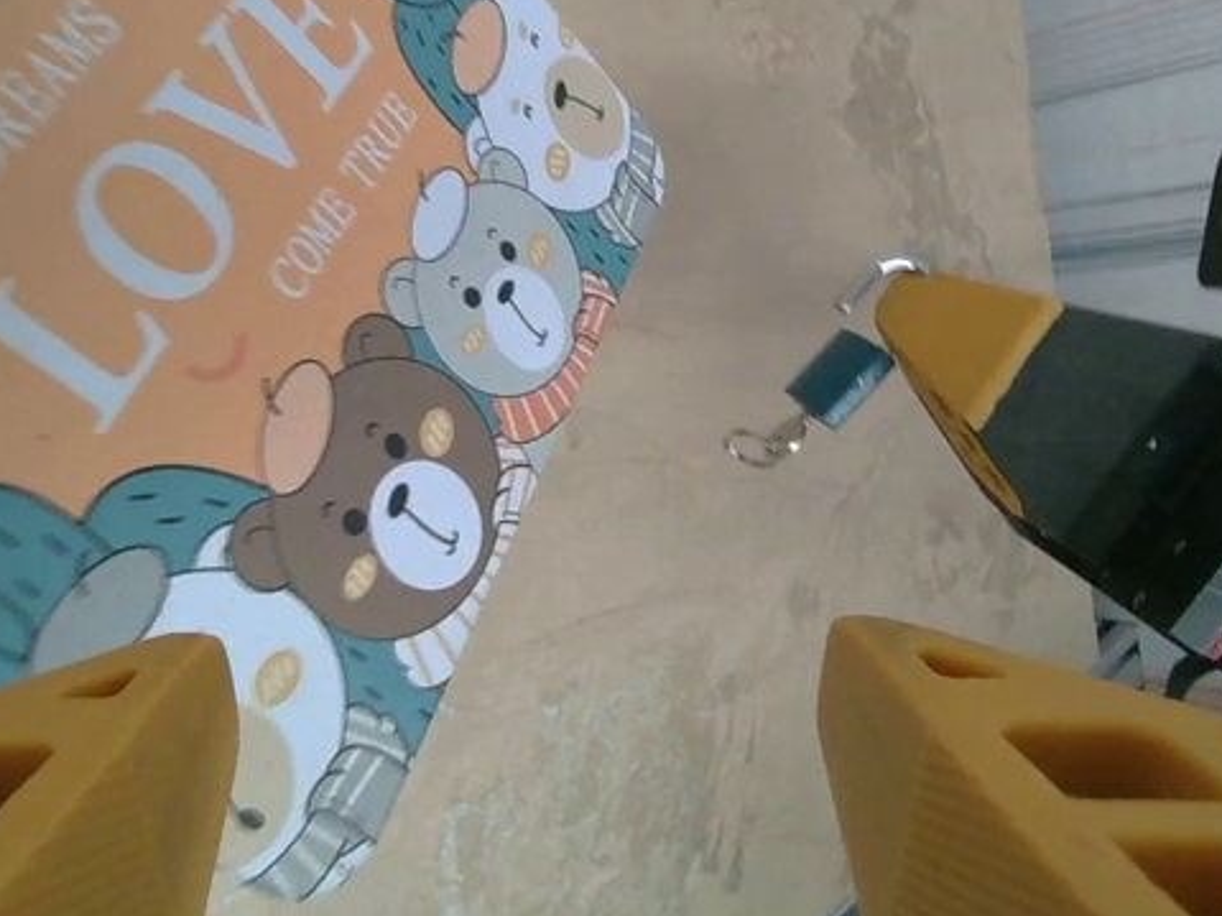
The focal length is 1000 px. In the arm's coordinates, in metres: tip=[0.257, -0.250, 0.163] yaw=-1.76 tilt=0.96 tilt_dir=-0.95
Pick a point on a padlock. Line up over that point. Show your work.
Padlock: at (840, 376)
Where the gripper would land: (166, 609)
Gap right in the image ≈ 0.178 m
Gap up in the image ≈ 0.047 m
Image right, in the arm's axes = (cos(yaw), sin(yaw)) = (cos(-1.76), sin(-1.76)) = (-0.188, -0.982)
Image up, in the arm's axes = (-sin(yaw), cos(yaw)) = (0.982, -0.188)
Move = gap right × image right + gap up × image up = 0.178 × (-0.188, -0.982) + 0.047 × (0.982, -0.188) = (0.013, -0.184) m
Target = tip + move = (0.257, -0.250) + (0.013, -0.184) = (0.270, -0.434) m
Distance to move = √(0.013² + (-0.184)²) = 0.184 m
Already lined up (within 0.02 m)? 0.184 ≥ 0.02, so no
